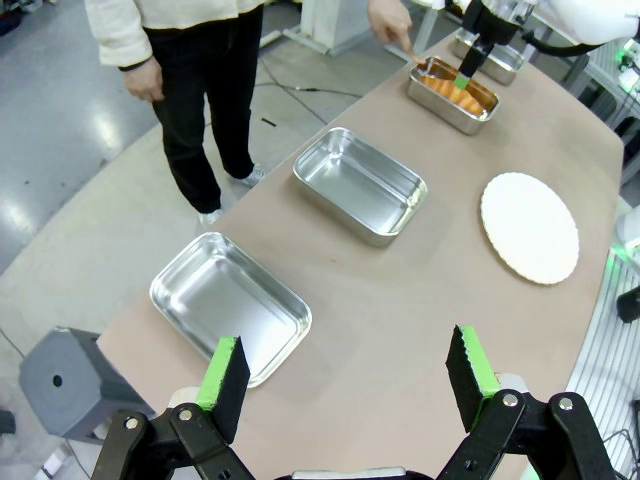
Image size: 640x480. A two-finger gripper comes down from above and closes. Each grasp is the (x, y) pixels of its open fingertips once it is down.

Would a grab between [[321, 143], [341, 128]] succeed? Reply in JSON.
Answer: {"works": false, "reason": "finger_hits_object"}

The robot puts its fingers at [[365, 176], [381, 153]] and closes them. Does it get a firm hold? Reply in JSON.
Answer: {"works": true}

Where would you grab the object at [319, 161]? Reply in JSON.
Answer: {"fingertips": [[323, 228], [350, 208]]}

